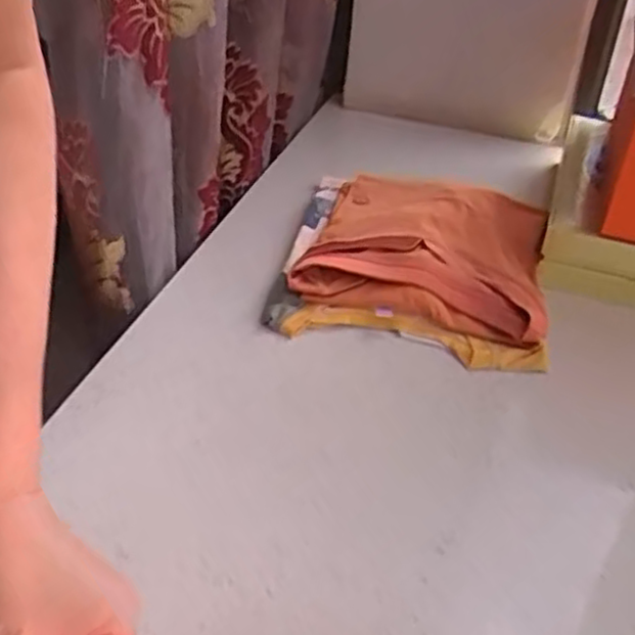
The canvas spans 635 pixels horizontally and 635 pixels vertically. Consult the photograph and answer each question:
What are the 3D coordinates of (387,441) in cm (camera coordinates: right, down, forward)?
(5.5, 9.8, 59.7)

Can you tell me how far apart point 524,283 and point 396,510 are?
0.284 meters

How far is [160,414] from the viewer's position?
0.596 meters

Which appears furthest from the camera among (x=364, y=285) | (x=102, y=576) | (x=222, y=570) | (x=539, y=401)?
(x=539, y=401)

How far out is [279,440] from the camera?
1.890 feet

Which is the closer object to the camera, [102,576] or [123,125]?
[102,576]

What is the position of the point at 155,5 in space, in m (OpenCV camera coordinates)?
(-0.126, -0.243, 0.605)

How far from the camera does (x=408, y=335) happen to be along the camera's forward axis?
68.9cm

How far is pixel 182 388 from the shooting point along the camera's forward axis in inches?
24.47

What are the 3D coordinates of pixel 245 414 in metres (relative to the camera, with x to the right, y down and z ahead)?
(-0.056, 0.077, 0.598)

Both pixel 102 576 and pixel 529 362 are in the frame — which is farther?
pixel 529 362

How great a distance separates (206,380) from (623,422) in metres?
0.500

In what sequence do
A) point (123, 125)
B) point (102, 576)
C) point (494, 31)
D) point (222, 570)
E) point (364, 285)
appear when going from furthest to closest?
point (494, 31)
point (364, 285)
point (123, 125)
point (222, 570)
point (102, 576)

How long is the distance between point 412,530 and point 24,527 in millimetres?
267

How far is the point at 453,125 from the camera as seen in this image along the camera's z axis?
1.174 m

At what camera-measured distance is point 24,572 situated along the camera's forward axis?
344 millimetres

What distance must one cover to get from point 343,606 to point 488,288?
1.147 feet

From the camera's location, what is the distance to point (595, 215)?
30.15 inches

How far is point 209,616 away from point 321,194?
53.2 cm

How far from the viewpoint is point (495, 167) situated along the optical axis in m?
1.077

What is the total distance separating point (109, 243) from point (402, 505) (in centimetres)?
34.3

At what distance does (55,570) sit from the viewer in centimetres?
35.2

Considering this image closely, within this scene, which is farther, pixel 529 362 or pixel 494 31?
pixel 494 31
